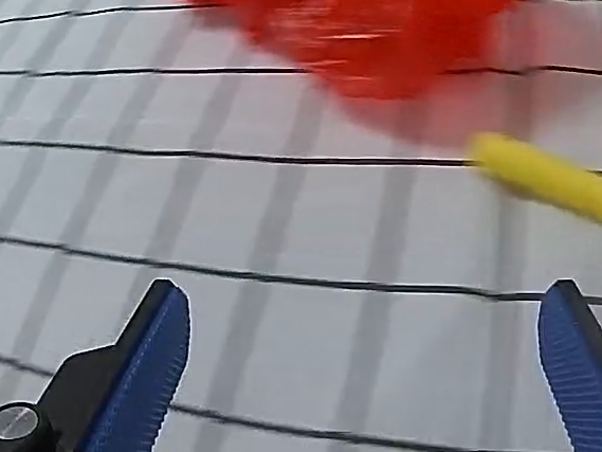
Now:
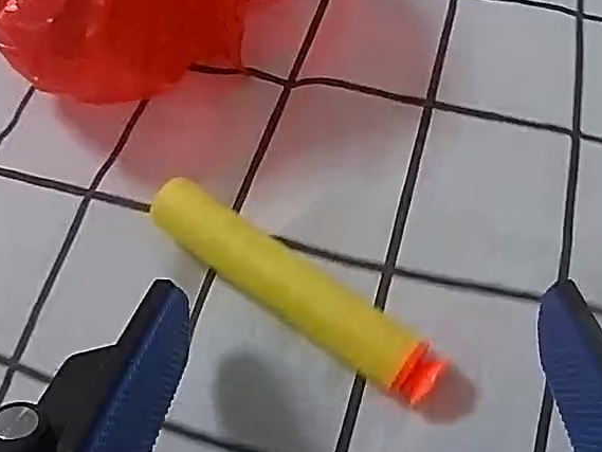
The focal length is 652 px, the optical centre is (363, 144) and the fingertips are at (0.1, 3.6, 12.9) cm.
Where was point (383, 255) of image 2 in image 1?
out of view
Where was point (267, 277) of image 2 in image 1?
[579, 190]
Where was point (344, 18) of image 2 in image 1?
[538, 27]
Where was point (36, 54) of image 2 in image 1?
[359, 61]
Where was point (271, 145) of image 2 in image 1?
[532, 111]
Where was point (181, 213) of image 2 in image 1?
[505, 155]
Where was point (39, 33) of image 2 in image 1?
[366, 44]
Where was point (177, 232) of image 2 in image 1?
[503, 170]
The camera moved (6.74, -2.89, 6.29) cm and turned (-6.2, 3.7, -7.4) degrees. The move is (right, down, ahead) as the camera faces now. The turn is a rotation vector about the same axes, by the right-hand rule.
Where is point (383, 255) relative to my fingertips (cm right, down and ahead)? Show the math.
Same point in image 1: out of view, so can't triangulate
Depth by eye ≈ 14.4 cm
Right of the camera = (x - centre x) * depth / focal length = (383 - 363) * 14.4 / 652 = 0.4 cm
Down from the camera = (y - centre y) * depth / focal length = (255 - 144) * 14.4 / 652 = 2.5 cm
From the fingertips = (right, down, depth) - fingertips = (0.4, 2.5, 14.4) - (0.1, 3.6, 12.9) = (0.3, -1.1, 1.5) cm
Is that point where the fingertips would close? no
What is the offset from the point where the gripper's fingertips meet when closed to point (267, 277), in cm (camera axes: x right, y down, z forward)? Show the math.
Same point in image 1: (579, 190)
Lens distortion: small
Without the rotation = (579, 190) rotated by (6.2, -3.7, 7.4) degrees = (530, 143)
Shift in x = 530 - 267 = 263 px
Pixels from centre = 530 - 363 = 167 px
Depth = (focal length * move right - pixels from centre * move ahead) / shift = (652 * 6.74 - 167 * 6.29) / 263 = (4394.48 - 1050.43) / 263 = 3344.05 / 263 = 12.7 cm
Right of the camera = (x - centre x) * depth / focal length = (267 - 363) * 12.7 / 652 = -1.9 cm
Down from the camera = (y - centre y) * depth / focal length = (277 - 144) * 12.7 / 652 = 2.6 cm
From the fingertips = (right, down, depth) - fingertips = (-1.9, 2.6, 12.7) - (0.1, 3.6, 12.9) = (-2.0, -1.0, -0.2) cm
Is that point where the fingertips would close? maybe
